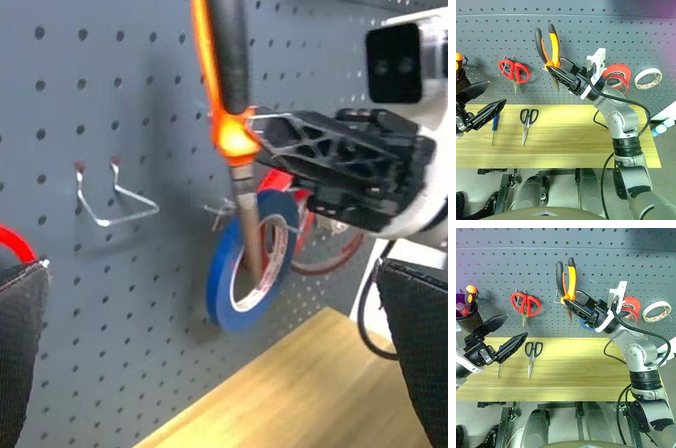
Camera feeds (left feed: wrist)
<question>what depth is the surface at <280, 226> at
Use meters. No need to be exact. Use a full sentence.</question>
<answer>The surface at <280, 226> appears at a camera distance of 0.39 m.</answer>
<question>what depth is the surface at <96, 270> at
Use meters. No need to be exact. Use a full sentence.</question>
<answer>The surface at <96, 270> appears at a camera distance of 0.32 m.</answer>
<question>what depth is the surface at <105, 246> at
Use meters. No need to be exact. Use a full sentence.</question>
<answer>The surface at <105, 246> appears at a camera distance of 0.31 m.</answer>
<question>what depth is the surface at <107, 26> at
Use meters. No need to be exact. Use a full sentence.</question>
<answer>The surface at <107, 26> appears at a camera distance of 0.26 m.</answer>
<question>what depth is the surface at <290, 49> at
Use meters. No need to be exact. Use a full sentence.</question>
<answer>The surface at <290, 49> appears at a camera distance of 0.41 m.</answer>
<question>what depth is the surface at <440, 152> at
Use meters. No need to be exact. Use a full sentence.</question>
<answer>The surface at <440, 152> appears at a camera distance of 0.27 m.</answer>
